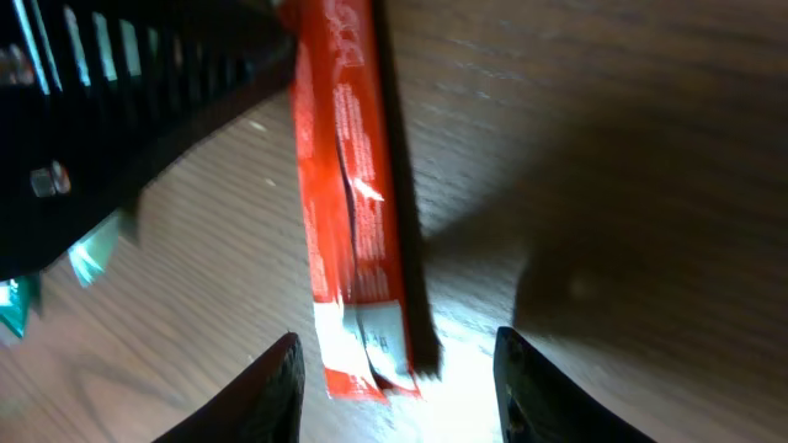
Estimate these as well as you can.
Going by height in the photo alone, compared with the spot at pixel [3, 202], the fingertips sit lower.
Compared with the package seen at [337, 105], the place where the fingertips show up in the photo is lower.
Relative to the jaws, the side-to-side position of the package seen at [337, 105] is 1.3 cm left.
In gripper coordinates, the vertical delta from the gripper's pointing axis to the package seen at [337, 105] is 5.6 cm up.
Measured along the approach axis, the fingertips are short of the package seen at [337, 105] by 3.2 cm.
